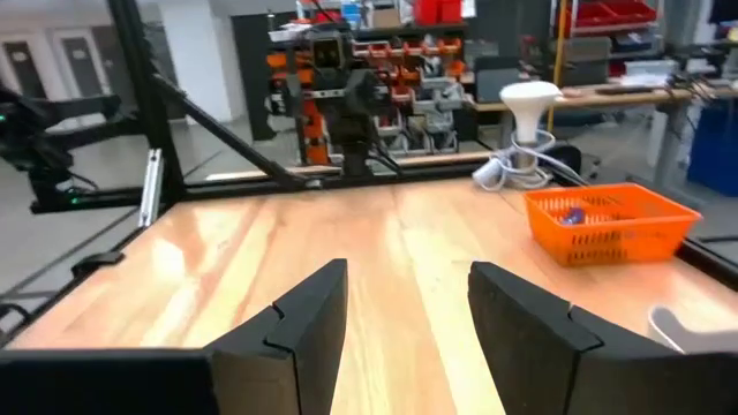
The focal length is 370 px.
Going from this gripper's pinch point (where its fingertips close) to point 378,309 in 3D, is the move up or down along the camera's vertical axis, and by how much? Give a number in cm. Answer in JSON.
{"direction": "down", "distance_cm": 8.2}

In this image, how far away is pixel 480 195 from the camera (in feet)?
2.064

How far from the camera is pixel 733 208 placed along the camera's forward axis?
2.417 m

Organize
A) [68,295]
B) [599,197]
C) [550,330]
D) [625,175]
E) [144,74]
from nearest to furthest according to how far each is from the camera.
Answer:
[550,330] → [68,295] → [599,197] → [144,74] → [625,175]

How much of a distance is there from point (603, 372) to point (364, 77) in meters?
0.525

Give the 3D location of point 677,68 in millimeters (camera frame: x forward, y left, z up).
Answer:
(2484, -2091, 955)

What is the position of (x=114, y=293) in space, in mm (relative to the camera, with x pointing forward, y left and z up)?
(433, 302, -100)

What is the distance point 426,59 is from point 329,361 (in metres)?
2.275

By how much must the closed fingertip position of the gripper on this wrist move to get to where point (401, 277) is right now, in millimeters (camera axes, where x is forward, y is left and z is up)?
(312, -26, -59)

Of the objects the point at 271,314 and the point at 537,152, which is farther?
the point at 537,152

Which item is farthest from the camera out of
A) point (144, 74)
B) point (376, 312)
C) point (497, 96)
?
point (497, 96)

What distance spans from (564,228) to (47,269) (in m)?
2.903

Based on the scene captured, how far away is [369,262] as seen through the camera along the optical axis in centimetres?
45.6

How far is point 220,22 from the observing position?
476.7cm

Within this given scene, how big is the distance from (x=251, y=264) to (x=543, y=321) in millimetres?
447

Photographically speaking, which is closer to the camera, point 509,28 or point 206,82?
point 509,28

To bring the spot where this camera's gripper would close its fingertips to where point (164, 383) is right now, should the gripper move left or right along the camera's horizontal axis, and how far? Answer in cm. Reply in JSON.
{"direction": "left", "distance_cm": 3.0}

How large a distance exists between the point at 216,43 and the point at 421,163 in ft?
16.617

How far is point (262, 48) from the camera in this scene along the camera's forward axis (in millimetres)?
4364

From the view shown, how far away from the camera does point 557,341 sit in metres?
0.062

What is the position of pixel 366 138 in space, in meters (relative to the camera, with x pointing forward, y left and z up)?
(0.706, 0.007, 0.134)

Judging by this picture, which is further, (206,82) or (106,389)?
(206,82)

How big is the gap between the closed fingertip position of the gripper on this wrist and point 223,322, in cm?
31.8

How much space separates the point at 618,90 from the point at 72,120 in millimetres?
2793

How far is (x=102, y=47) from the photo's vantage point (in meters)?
4.564

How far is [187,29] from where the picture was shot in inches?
188.53

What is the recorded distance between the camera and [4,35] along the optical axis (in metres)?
4.426
